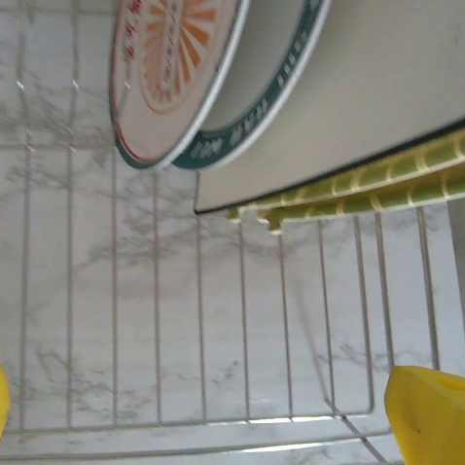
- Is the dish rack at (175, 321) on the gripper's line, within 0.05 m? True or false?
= False
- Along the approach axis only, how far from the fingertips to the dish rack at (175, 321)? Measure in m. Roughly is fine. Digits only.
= 0.17
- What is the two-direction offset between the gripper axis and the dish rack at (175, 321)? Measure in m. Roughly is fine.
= left: 0.02; down: 0.11
